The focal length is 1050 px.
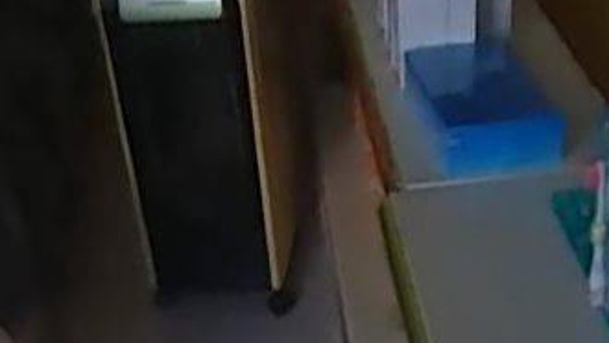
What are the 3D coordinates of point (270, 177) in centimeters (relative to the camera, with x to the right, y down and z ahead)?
(-6.5, 1.2, 199.1)

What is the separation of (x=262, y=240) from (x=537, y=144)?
997mm

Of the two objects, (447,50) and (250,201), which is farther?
(250,201)

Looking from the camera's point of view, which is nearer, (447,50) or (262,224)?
(447,50)

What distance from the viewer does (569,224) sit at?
3.488 ft

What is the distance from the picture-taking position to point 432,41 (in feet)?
4.262

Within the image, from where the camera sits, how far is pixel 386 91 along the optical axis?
4.521ft

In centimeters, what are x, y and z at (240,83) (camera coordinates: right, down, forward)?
(-11.4, -15.7, 187.6)

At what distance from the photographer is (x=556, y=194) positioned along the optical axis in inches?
41.49

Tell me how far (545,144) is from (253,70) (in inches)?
34.71

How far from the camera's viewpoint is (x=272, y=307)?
206.9 centimetres

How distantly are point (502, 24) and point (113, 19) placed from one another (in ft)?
2.623

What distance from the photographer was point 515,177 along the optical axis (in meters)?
1.094

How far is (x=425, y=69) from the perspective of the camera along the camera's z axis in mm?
1399

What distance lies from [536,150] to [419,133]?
0.830 ft

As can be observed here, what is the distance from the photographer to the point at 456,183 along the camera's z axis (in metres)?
1.139

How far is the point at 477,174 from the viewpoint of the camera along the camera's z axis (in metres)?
1.119

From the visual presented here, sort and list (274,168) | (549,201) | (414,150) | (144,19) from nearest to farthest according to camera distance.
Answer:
(549,201) < (414,150) < (144,19) < (274,168)

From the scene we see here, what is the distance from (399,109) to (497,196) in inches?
9.76

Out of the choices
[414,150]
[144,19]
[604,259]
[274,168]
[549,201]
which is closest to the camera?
[604,259]

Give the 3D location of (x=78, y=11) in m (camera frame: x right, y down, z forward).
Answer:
(-0.583, -0.412, 2.690)

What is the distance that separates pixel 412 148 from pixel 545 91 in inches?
9.06

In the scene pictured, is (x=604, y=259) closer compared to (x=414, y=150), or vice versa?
(x=604, y=259)
